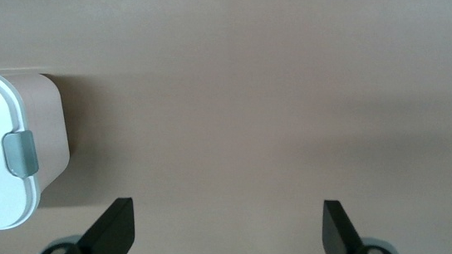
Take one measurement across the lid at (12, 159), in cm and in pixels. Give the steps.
Real size ≈ 20.6 cm
Endpoints: (12, 86), (12, 227)
Apparent size = 227 - 86 = 141 px
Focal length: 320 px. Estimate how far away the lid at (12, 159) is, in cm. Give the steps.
Distance from the camera = focal length × real size / apparent size = 320 × 20.6 / 141 = 46.8 cm
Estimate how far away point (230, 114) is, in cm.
58.8
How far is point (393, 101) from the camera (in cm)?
58.2
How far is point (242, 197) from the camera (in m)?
0.616
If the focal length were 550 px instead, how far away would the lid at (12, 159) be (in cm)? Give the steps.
Distance from the camera = focal length × real size / apparent size = 550 × 20.6 / 141 = 80.4 cm
